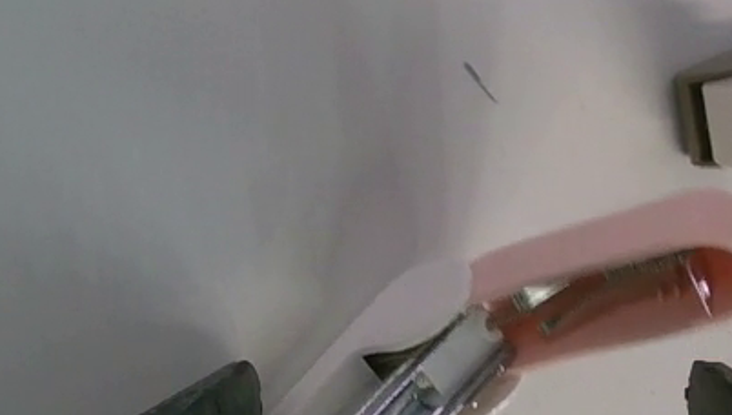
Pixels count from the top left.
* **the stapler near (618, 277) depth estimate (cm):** 13.8
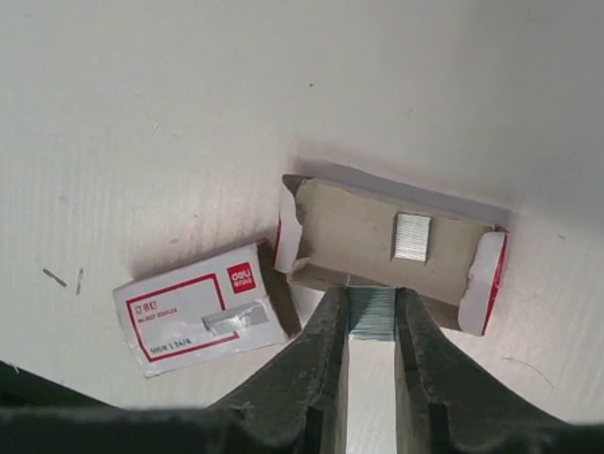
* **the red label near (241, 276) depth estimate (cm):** 21.4
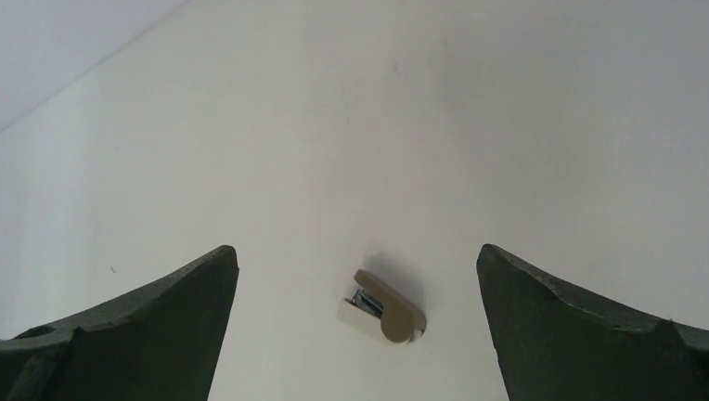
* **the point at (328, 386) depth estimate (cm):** 31.6
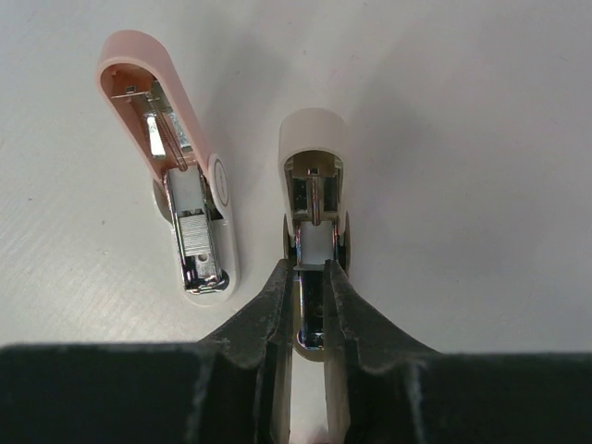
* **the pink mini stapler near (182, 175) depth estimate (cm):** 16.9
